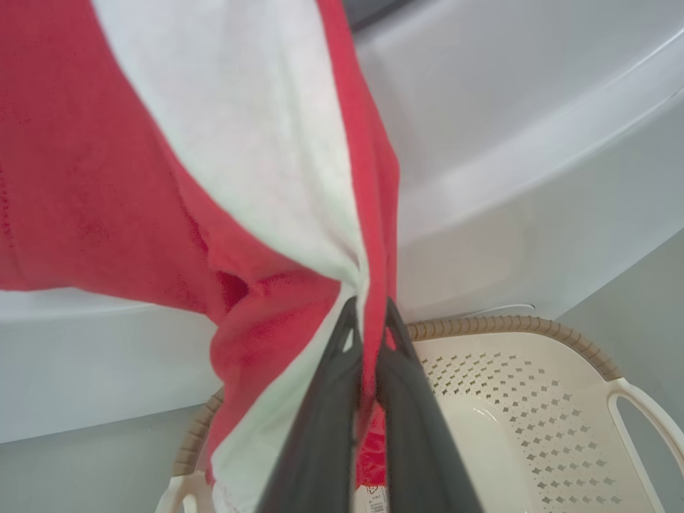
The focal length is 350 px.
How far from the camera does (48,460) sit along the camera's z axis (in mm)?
332

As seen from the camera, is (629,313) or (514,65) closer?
(514,65)

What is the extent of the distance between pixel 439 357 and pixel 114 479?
1.073 feet

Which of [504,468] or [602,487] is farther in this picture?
[504,468]

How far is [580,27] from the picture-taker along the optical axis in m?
0.11

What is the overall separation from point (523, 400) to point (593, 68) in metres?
0.24

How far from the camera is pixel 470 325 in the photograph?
0.26 meters

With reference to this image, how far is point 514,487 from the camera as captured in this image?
0.27 m

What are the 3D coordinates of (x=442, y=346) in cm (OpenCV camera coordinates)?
(8.4, 7.5, 27.8)

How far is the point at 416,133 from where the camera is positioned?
0.14 meters

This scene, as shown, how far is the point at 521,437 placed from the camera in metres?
0.27

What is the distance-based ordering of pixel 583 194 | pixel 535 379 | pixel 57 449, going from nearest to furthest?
pixel 583 194 < pixel 535 379 < pixel 57 449

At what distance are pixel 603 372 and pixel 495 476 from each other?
6.46 inches

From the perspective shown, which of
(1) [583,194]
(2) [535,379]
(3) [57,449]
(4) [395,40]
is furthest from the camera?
(3) [57,449]

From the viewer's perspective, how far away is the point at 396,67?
0.385 feet

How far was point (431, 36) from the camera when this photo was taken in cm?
11.1

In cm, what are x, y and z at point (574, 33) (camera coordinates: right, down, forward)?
(7.8, -7.5, 11.0)

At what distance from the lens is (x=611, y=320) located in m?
0.44

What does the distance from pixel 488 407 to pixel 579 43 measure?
0.28 meters

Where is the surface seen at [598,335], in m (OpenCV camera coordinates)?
(0.343, 0.106, 0.426)

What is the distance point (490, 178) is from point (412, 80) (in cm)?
5.4

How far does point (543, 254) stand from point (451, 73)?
157 mm

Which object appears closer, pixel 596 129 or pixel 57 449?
pixel 596 129
